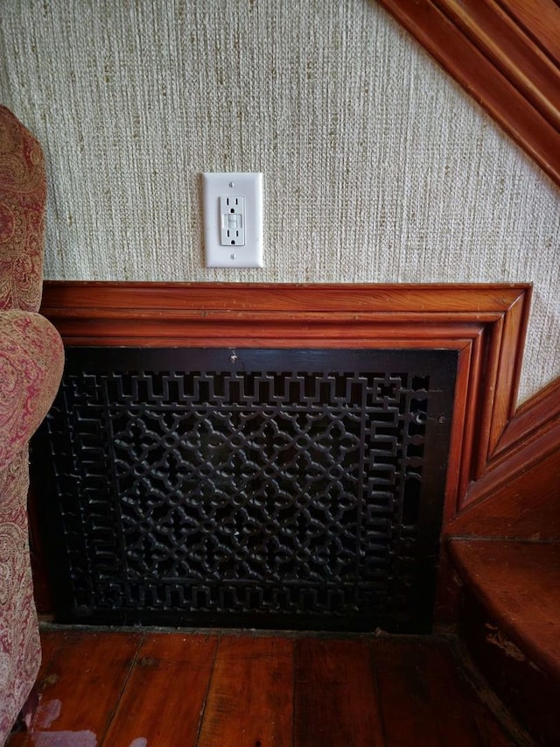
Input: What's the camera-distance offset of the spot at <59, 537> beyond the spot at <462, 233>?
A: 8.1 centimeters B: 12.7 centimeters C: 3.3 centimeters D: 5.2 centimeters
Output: B
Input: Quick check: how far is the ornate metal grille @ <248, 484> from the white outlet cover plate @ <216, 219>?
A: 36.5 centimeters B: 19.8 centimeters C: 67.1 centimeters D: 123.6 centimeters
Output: A
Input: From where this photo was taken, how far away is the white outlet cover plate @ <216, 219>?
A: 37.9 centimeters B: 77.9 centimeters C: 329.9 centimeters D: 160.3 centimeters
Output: B
